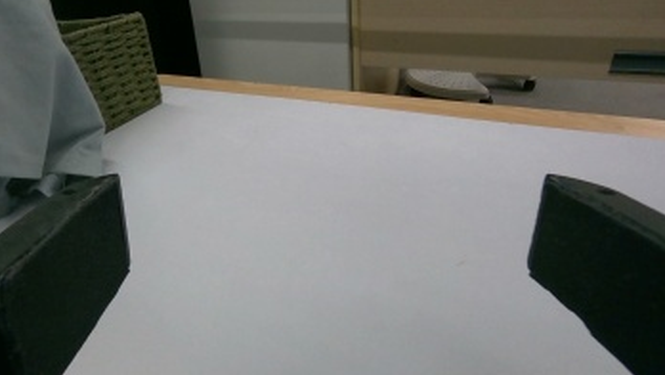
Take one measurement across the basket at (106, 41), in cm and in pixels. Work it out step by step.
True span ≈ 12.2 cm
Edges: (98, 20), (144, 112)
Span in the image = √((144 − 98)² + (112 − 20)²) = 103 px
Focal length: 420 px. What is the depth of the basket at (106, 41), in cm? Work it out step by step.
Distance from the camera = focal length × true span ÷ span in the image = 420 × 12.2 ÷ 103 = 49.7 cm
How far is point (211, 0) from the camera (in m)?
1.716
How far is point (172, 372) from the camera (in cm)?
21.0
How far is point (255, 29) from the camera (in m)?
1.692
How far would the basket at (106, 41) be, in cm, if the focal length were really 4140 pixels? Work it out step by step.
Distance from the camera = focal length × true span ÷ span in the image = 4140 × 12.2 ÷ 103 = 490.4 cm
